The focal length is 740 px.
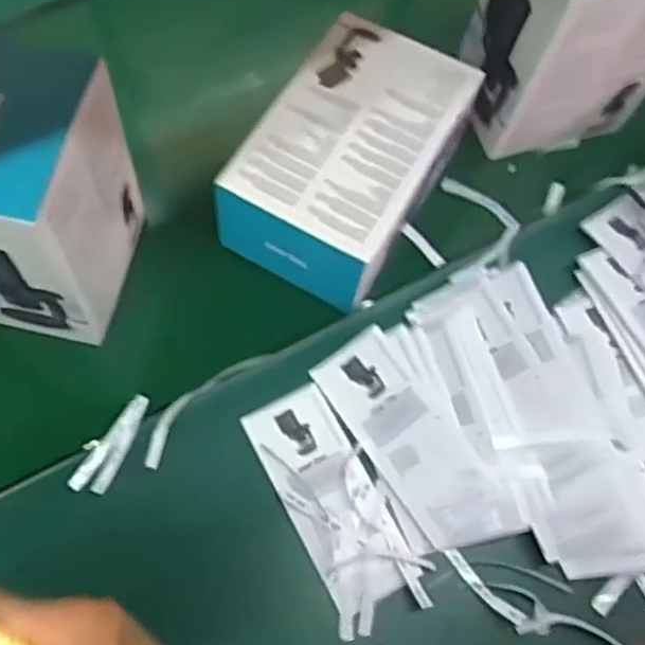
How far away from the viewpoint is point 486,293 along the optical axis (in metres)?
0.676

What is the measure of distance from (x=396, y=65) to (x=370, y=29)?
53 millimetres

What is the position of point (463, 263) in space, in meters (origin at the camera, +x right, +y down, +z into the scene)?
(0.135, -0.058, 0.727)

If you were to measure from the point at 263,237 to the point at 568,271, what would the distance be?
295mm

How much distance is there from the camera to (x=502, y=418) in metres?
0.638

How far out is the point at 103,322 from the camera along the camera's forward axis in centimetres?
67.2

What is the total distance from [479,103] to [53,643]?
2.063 feet

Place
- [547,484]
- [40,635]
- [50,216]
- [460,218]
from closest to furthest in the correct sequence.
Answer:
[40,635] → [50,216] → [547,484] → [460,218]

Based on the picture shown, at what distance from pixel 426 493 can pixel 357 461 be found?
0.205ft

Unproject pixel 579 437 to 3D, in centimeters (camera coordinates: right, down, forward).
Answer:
(20.6, 9.2, 62.4)

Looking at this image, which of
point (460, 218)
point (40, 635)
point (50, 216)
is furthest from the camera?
point (460, 218)

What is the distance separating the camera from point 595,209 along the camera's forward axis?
0.749 metres

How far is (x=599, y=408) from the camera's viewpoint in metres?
0.646

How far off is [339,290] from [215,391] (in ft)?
0.470

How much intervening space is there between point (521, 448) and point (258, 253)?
0.928 feet

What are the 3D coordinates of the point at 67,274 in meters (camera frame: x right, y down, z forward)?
(-0.198, -0.037, 0.554)

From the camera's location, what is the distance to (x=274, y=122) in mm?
651

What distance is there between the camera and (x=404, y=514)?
0.639m

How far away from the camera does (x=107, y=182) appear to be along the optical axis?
0.600 m

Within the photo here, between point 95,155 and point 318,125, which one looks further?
point 318,125

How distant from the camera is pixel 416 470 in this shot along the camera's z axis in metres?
0.639

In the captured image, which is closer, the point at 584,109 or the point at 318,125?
the point at 318,125

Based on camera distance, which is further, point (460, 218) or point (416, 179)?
point (460, 218)
